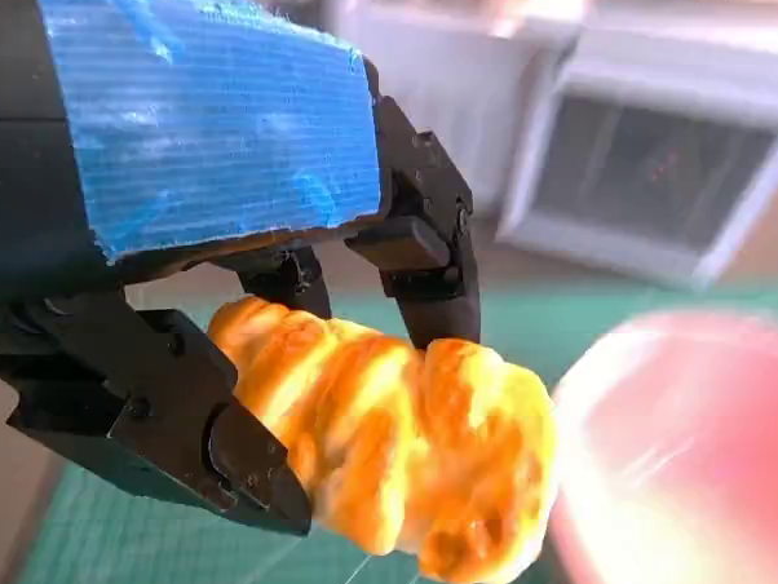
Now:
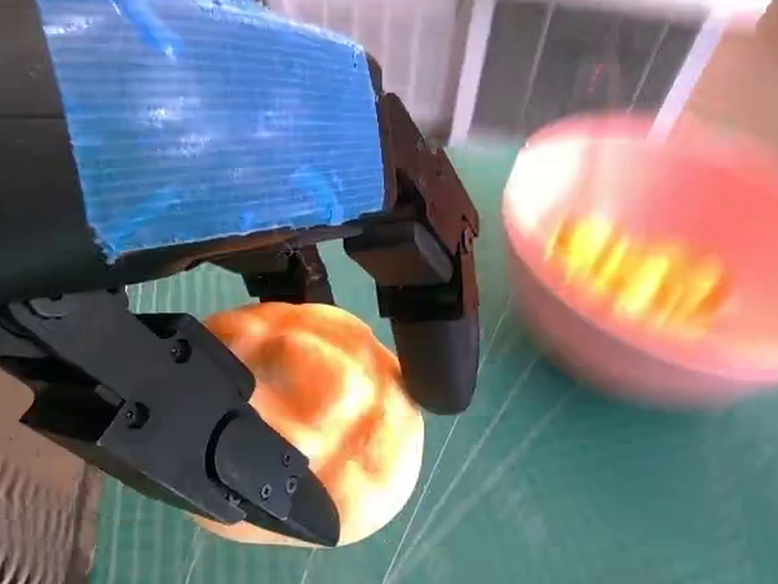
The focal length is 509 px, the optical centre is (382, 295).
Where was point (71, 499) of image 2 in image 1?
out of view
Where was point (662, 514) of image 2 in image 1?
out of view
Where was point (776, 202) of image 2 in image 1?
out of view
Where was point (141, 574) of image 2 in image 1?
out of view
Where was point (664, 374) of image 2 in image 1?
out of view
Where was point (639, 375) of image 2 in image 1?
out of view
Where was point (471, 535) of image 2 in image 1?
out of view
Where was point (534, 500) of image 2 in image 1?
out of view
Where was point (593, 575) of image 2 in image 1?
out of view
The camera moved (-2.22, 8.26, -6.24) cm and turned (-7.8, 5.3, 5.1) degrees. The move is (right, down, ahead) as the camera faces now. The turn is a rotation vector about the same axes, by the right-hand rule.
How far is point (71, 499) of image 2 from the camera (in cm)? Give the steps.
In image 1: out of view, so can't triangulate
Estimated depth ≈ 25.1 cm
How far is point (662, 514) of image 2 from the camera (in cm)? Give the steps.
In image 1: out of view, so can't triangulate
Estimated depth ≈ 26.2 cm
